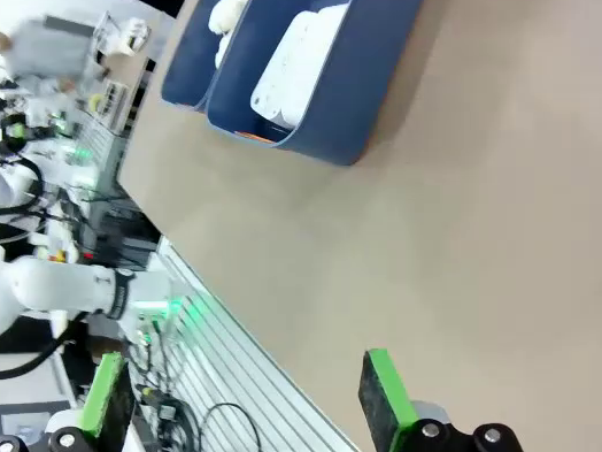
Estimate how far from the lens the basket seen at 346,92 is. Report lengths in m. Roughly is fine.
0.38 metres.

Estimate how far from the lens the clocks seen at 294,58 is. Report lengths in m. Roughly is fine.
0.45 metres.

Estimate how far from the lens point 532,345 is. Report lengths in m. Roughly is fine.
0.27 metres.

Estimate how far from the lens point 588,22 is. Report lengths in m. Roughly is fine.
0.26 metres.

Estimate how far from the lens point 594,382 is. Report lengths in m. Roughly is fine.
0.22 metres.

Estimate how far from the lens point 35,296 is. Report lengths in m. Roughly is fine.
0.73 metres.

